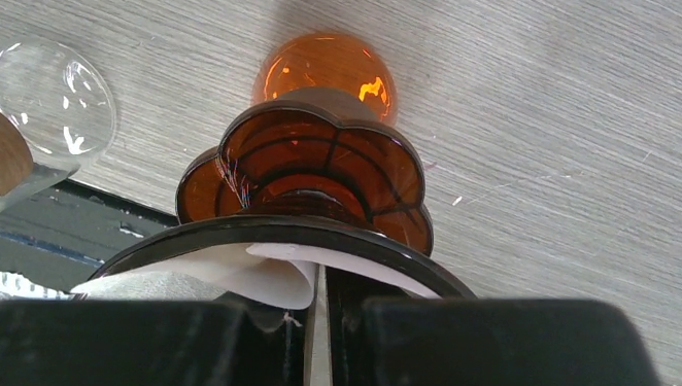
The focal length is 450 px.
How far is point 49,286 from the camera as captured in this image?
370mm

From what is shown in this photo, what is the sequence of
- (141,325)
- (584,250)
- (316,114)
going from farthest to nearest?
1. (584,250)
2. (316,114)
3. (141,325)

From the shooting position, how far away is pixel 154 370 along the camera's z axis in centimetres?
3.1

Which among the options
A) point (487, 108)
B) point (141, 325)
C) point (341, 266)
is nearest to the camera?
point (141, 325)

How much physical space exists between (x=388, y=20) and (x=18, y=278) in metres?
0.36

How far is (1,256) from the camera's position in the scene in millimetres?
354

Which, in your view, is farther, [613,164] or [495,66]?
[613,164]

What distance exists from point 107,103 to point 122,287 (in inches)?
9.87

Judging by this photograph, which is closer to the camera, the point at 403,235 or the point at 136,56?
the point at 403,235

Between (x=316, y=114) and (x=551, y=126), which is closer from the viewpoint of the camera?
(x=316, y=114)

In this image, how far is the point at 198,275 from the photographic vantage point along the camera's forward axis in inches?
3.08

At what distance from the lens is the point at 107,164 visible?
0.31 meters

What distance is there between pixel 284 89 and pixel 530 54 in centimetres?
14.9

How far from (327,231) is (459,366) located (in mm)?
54

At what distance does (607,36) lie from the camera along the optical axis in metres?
0.26

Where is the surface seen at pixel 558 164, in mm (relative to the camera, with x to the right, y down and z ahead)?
(148, -20, 304)

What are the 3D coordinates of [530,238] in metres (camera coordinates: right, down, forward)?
(0.141, 0.034, 0.337)

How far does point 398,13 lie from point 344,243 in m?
0.21

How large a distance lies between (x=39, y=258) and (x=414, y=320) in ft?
1.34

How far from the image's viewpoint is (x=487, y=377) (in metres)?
0.03

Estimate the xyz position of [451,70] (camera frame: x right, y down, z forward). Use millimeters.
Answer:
(68, -75, 272)

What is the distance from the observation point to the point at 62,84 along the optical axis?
0.28 meters

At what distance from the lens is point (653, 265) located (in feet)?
1.14
